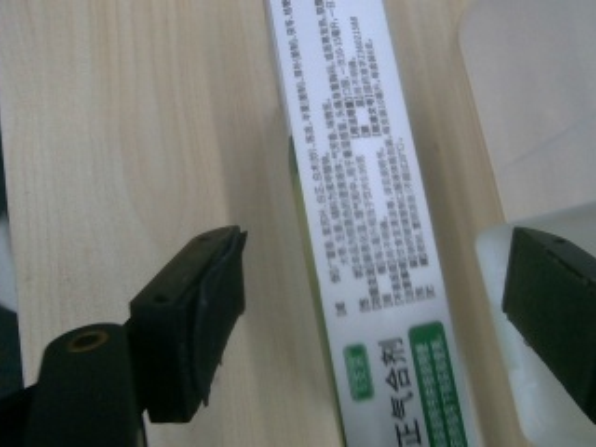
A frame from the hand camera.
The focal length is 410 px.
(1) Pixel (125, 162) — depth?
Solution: 7 inches
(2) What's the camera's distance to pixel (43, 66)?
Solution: 7 inches
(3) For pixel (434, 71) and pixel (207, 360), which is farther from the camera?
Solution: pixel (434, 71)
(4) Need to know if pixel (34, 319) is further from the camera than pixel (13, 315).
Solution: no
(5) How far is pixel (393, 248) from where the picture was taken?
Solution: 3 inches
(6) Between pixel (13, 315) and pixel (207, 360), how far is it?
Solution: 9 inches
